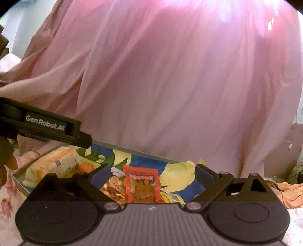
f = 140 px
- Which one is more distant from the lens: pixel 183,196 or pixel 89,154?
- pixel 89,154
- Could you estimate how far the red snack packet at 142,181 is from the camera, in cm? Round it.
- 27 cm
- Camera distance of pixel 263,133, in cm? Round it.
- 37 cm
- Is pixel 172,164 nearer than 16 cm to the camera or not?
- no
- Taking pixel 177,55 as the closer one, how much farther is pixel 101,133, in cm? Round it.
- 8 cm
